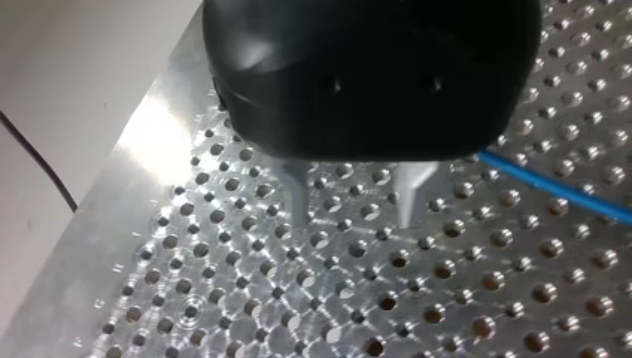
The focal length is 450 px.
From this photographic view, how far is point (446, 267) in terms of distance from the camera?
203 millimetres

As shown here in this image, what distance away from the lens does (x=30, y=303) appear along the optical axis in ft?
0.82

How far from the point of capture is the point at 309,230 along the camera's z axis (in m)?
0.23

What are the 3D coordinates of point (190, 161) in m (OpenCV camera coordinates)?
(-0.078, -0.019, 0.269)

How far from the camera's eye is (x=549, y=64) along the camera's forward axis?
23.7 centimetres

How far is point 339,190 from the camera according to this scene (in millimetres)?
233

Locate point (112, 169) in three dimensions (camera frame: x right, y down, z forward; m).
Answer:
(-0.129, -0.015, 0.280)

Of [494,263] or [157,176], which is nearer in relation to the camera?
[494,263]

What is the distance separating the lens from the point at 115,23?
4.589 ft

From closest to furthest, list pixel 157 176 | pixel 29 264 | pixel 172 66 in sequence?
pixel 157 176 < pixel 172 66 < pixel 29 264

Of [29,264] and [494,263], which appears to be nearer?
[494,263]

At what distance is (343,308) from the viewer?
0.21m

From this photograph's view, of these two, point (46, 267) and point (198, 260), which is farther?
point (46, 267)

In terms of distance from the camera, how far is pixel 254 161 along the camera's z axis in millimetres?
258

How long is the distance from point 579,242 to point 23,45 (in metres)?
1.65

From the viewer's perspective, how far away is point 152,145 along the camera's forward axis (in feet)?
0.92

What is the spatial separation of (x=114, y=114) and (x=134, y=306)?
45.81 inches

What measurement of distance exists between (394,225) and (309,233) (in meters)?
0.04

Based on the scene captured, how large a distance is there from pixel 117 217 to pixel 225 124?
0.271 feet

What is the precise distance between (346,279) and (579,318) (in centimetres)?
9.7

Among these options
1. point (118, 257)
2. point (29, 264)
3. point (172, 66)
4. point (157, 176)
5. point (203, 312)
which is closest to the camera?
point (203, 312)

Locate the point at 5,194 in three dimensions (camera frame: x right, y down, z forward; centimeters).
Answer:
(-79.8, 0.4, 114.6)

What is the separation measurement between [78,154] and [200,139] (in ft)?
3.54
